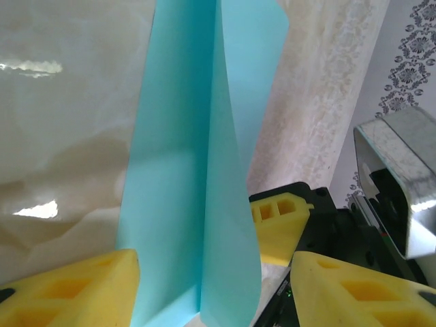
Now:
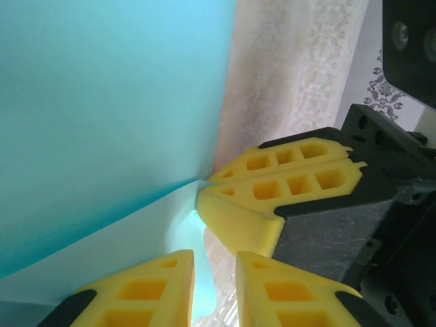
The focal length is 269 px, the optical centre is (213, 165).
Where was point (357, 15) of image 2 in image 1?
[361, 67]
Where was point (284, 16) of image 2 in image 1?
[303, 71]
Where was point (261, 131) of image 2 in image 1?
[279, 153]
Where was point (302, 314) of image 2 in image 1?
on the gripper
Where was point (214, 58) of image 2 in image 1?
[258, 98]
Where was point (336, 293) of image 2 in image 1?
on the gripper
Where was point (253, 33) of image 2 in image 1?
[282, 83]
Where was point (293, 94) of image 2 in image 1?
[305, 127]
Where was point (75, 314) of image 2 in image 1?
on the gripper
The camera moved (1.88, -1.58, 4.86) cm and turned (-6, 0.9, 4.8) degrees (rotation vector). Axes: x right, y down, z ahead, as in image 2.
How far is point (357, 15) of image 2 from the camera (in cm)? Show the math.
Match in image 1: (361, 67)
Lens distortion: small
Without the rotation = (361, 67) rotated by (6, -0.9, -4.8) degrees = (352, 22)
Parallax in y = 22 − 15 = 7 px, too small to triangulate
Estimated depth ≈ 37.7 cm
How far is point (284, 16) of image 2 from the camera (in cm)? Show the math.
Match in image 1: (303, 71)
Lens distortion: small
Without the rotation = (303, 71) rotated by (6, -0.9, -4.8) degrees = (293, 31)
Parallax in y = 31 − 16 = 15 px
Pixels from centre = 31 − 165 = -134 px
Depth = (focal length × move down − pixels from centre × move ahead) / parallax = (269 × (-1.58) − (-134) × 4.86) / 15 = (-425.02 − (-651.24)) / 15 = 226.22 / 15 = 15.1 cm
